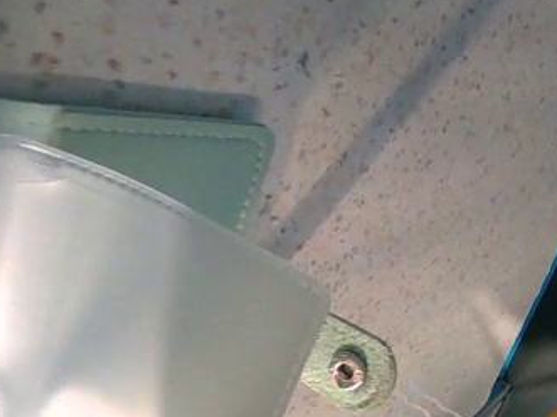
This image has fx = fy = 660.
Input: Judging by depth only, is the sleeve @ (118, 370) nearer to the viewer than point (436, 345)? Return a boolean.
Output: True
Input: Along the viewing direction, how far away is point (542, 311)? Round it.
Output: Approximately 60 cm.
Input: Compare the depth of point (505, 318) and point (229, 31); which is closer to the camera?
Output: Point (229, 31).
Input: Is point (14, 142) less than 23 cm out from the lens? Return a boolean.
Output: True
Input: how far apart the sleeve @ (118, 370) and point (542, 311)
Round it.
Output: Approximately 57 cm.
